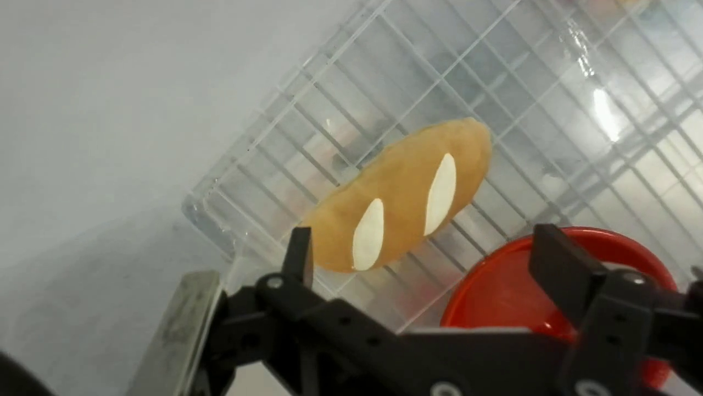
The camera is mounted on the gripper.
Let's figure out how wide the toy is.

2.3 inches

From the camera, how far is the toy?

9.4 inches

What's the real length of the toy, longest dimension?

5.4 inches

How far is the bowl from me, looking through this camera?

11.7 inches

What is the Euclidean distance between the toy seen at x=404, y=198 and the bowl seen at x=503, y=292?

4.7 inches

